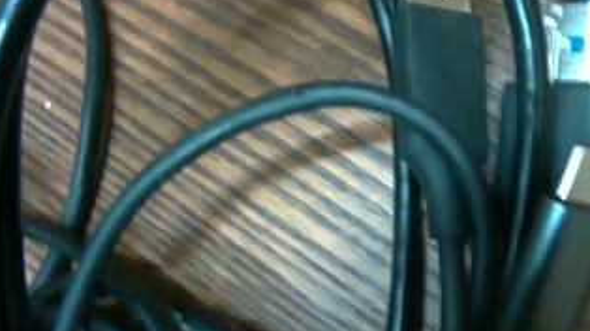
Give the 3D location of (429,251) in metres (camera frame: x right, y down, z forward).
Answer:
(0.024, 0.015, 0.105)

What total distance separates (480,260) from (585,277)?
15 millimetres

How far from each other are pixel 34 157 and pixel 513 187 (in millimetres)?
103

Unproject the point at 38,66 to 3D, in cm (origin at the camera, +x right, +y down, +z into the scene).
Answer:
(-5.4, -2.1, 14.4)

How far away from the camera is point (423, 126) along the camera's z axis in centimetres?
8.5

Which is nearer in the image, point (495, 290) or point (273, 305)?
point (495, 290)

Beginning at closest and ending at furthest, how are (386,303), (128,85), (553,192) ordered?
(553,192) → (386,303) → (128,85)

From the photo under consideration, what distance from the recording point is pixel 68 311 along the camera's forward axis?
10.9 centimetres

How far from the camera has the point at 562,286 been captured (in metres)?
0.080

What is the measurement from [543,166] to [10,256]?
0.083 metres

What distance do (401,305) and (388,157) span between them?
27 mm

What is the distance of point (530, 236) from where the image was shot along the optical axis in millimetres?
83

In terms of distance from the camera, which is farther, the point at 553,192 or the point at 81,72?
the point at 81,72

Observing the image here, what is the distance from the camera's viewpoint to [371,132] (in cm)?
11.2

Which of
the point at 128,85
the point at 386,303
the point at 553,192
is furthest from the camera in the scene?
the point at 128,85

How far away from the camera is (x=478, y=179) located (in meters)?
0.083

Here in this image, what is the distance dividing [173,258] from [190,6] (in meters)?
0.051

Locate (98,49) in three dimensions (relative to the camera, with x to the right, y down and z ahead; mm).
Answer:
(-39, -23, 136)

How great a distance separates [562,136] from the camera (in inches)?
3.33

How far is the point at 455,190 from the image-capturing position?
8.5cm

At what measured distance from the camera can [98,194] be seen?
0.134m

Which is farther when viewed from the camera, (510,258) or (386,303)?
(386,303)
